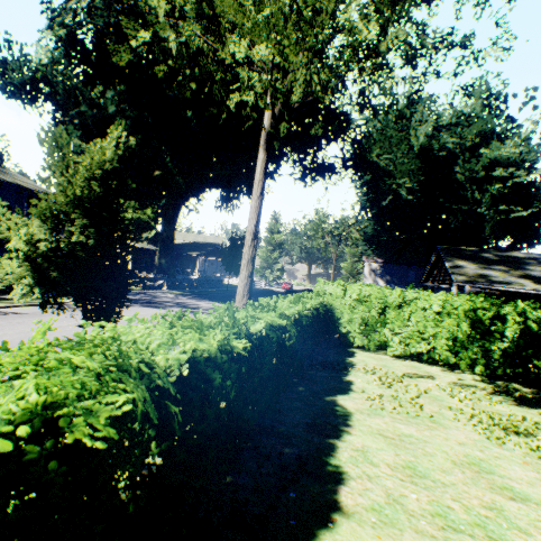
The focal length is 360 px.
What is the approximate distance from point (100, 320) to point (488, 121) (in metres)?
43.5

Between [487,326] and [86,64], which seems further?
[86,64]

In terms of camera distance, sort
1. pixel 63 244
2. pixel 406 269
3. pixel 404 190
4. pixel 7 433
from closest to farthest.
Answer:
pixel 7 433 < pixel 63 244 < pixel 404 190 < pixel 406 269

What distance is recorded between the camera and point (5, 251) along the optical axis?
101 feet

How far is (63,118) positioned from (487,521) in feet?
101

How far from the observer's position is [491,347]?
13590 millimetres

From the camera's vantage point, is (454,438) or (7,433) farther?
(454,438)

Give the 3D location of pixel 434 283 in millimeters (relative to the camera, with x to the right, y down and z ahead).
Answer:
(11134, 959, 25122)

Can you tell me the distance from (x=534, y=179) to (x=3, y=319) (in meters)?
45.4

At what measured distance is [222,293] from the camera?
41568 mm

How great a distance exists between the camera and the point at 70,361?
255 centimetres

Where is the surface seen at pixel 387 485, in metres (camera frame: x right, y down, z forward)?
(1.76, 3.26, 5.39)

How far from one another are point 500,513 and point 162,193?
42.4 meters

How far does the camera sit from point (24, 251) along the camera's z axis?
604 cm

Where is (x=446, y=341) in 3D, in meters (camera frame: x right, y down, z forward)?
(6.75, 2.80, 14.18)

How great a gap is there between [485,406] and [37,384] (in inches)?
448

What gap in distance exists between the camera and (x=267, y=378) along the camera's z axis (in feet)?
21.7

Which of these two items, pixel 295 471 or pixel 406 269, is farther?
pixel 406 269

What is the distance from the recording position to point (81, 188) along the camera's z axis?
6397 mm

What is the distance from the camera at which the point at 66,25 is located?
23635 millimetres

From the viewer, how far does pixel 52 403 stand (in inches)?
74.5

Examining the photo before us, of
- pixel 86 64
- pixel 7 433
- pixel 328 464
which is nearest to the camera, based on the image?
pixel 7 433

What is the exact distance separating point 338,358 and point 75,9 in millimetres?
27420
